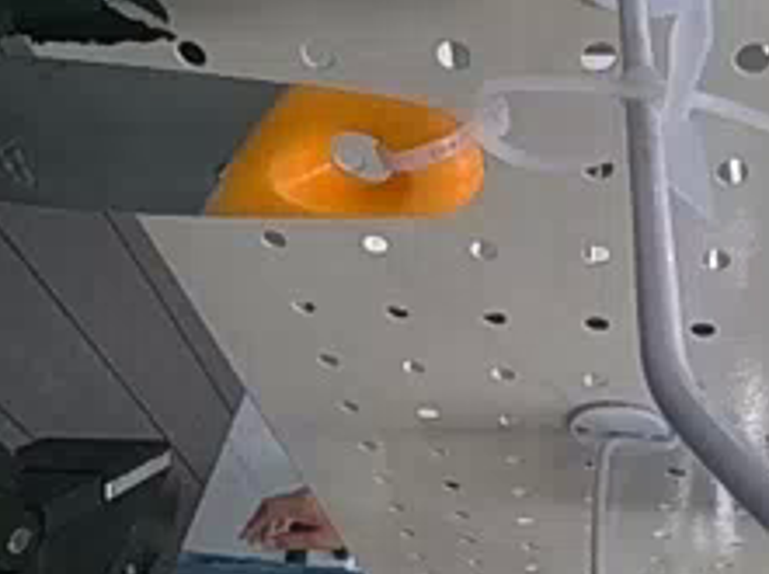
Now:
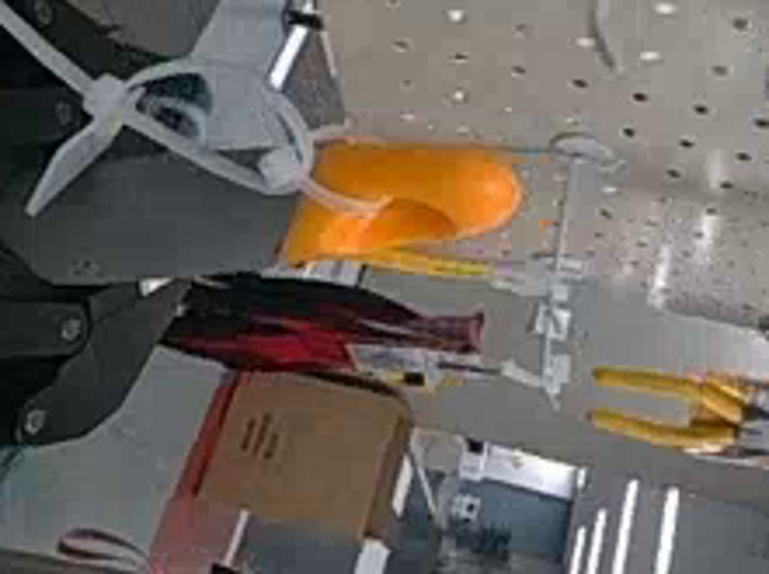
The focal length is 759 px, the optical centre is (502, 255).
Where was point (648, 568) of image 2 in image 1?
out of view
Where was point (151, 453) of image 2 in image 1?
out of view
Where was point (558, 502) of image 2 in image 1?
out of view
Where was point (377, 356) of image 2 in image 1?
out of view
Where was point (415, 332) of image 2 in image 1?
out of view
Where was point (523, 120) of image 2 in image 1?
out of view
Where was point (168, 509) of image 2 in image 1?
out of view
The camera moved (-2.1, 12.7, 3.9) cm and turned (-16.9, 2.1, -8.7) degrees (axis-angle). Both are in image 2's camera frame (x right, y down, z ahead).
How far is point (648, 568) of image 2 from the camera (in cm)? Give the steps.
Same point in image 1: out of view, so can't triangulate
Depth ≈ 460.2 cm
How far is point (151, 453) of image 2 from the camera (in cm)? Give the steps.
Same point in image 1: out of view, so can't triangulate
Depth ≈ 230.4 cm
